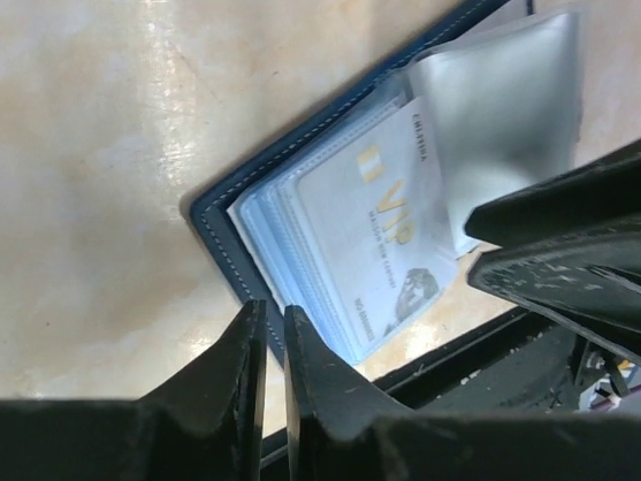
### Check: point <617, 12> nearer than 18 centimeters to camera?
no

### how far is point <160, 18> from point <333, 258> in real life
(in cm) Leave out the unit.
8.9

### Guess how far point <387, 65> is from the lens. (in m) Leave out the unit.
0.169

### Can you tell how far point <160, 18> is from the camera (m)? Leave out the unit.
0.120

